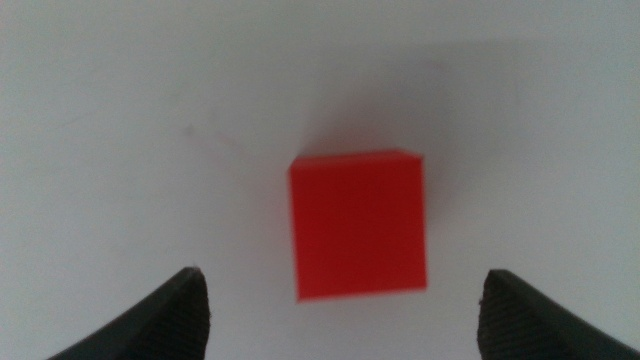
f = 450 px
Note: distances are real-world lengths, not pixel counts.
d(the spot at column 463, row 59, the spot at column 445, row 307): 123 millimeters
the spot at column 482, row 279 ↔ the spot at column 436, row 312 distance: 29 millimeters
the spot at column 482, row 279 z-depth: 229 millimeters
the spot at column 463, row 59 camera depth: 215 millimeters
